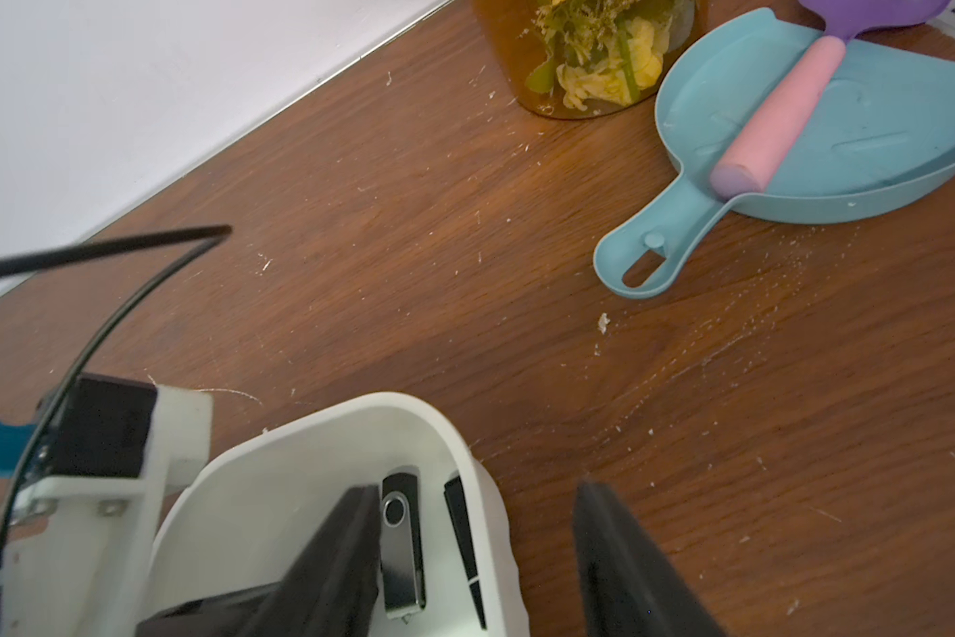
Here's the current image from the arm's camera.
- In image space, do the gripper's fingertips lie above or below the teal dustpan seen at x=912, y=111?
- below
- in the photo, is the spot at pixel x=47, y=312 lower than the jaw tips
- no
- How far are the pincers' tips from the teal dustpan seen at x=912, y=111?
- 0.288 meters
